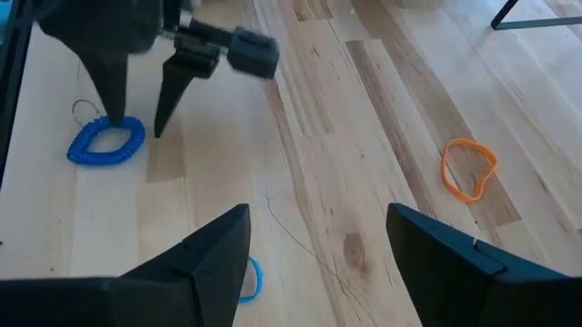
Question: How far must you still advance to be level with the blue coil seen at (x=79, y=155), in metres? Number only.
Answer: 0.120

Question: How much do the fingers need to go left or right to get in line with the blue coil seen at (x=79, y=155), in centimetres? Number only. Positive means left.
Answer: 18.1

